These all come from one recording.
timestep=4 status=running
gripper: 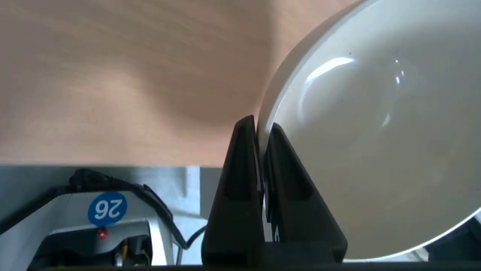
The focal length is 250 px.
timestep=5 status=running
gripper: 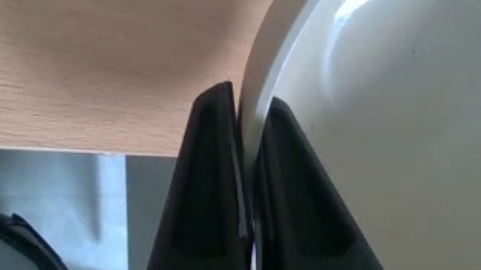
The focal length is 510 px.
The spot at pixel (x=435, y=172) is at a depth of 20 cm.
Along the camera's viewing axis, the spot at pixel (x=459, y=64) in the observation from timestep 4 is 15 cm out.
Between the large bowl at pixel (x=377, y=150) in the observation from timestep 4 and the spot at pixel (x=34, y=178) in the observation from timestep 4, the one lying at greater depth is the spot at pixel (x=34, y=178) in the observation from timestep 4.
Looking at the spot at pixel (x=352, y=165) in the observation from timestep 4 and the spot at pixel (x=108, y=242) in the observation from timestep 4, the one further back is the spot at pixel (x=108, y=242) in the observation from timestep 4.
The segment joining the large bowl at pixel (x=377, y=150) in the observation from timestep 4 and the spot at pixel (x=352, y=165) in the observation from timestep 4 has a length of 2 cm.
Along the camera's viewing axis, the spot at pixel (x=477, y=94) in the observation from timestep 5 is 19 cm out.
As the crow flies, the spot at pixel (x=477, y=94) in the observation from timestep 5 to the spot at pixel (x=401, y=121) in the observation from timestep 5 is 3 cm.
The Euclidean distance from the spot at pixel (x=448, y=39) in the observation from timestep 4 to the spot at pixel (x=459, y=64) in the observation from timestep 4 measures 2 cm.
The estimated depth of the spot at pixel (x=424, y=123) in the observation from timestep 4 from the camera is 17 cm.
